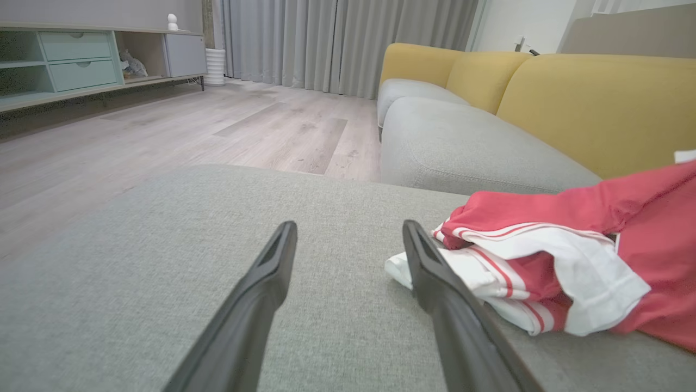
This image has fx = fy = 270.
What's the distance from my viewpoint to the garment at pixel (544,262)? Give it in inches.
about 7.7 in
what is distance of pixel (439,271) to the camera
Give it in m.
about 0.078 m
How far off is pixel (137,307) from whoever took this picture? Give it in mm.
about 180 mm
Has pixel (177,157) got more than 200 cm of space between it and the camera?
no
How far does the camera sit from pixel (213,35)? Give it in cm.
about 271.9 cm
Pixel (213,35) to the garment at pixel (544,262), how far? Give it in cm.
about 349.5 cm
